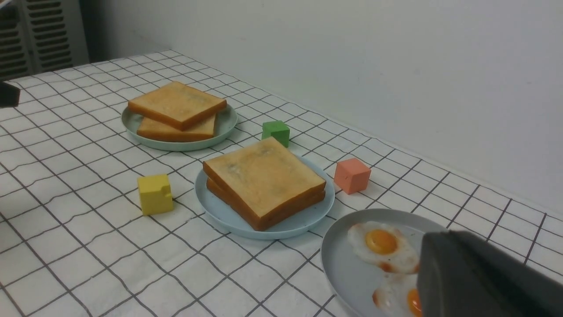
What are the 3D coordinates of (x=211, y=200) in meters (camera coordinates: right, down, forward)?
(-0.103, 0.046, 0.523)

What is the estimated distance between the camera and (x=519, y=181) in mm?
595

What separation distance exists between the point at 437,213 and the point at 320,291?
0.226m

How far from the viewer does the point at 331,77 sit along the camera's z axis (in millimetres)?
738

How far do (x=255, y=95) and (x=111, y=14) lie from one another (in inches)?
23.44

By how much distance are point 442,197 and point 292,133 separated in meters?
0.269

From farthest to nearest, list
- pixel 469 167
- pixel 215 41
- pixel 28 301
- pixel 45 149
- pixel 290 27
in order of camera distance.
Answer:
pixel 215 41 → pixel 290 27 → pixel 469 167 → pixel 45 149 → pixel 28 301

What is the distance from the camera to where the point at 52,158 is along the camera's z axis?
56.8 cm

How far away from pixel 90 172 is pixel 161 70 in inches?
15.71

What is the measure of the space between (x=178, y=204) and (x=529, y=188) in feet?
1.647

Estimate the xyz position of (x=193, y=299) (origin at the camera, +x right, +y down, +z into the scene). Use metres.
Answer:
(-0.096, 0.132, 0.397)

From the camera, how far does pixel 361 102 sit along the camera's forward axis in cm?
71.8

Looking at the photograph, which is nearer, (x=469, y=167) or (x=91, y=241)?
(x=91, y=241)

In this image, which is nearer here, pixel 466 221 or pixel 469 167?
pixel 466 221

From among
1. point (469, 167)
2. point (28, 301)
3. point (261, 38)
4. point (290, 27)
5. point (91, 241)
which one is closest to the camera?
point (28, 301)

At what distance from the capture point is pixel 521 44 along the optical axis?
20.92 inches

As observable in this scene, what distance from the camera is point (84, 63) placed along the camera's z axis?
48.14 inches

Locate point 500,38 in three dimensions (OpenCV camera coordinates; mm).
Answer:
(286, -173, 545)

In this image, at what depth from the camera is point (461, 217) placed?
0.551m

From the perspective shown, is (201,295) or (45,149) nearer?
(201,295)

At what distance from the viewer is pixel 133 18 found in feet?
3.506

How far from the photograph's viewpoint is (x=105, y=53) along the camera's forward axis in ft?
4.027

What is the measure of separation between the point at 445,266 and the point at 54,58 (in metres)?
1.298
